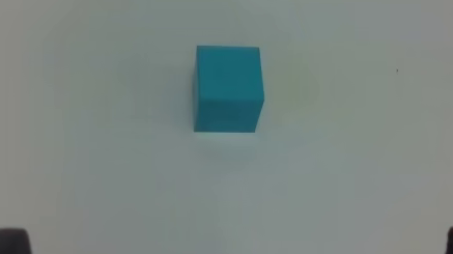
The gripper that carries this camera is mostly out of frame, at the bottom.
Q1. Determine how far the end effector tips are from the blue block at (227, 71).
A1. 25.6 cm

